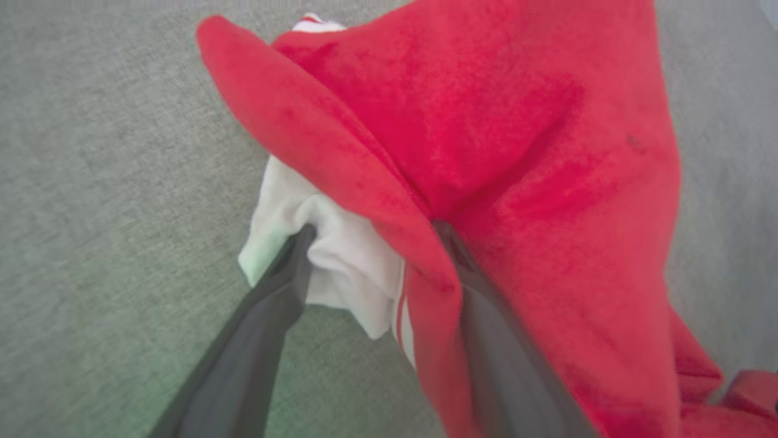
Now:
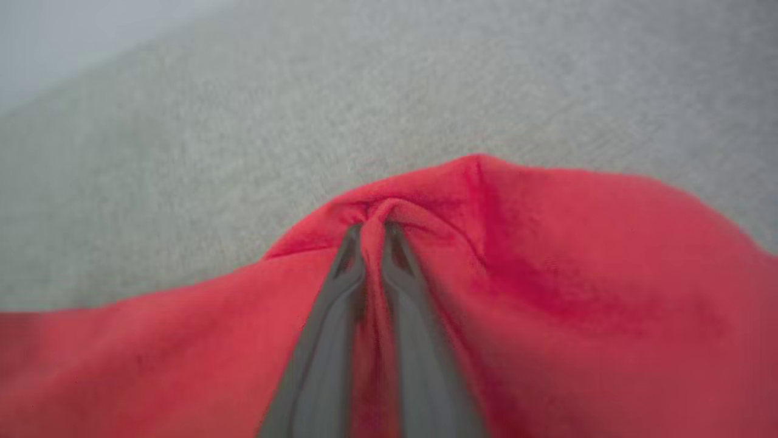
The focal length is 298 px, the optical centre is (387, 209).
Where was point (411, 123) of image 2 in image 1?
[220, 169]
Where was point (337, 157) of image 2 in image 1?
[90, 225]
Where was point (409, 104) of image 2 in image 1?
[220, 134]
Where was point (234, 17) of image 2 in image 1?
out of view
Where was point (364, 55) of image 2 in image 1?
[154, 27]
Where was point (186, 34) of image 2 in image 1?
out of view
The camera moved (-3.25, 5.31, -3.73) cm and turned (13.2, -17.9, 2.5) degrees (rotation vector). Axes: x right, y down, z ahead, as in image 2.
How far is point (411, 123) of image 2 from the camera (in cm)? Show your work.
Match in image 1: (220, 169)
Lens distortion: small
Corrected for the turn = (220, 169) rotated by (-13.2, 17.9, -2.5) degrees = (328, 244)
Parallax in y = 244 - 123 = 121 px
Pixels from centre = 244 - 209 = 35 px
Depth = (focal length * move down - pixels from centre * move ahead) / parallax = (298 * 5.31 - 35 * (-3.73)) / 121 = (1582.38 - (-130.55)) / 121 = 1712.93 / 121 = 14.2 cm
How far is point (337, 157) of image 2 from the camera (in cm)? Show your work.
Match in image 1: (90, 225)
Lens distortion: too large to triangulate
Depth by eye: about 13.7 cm
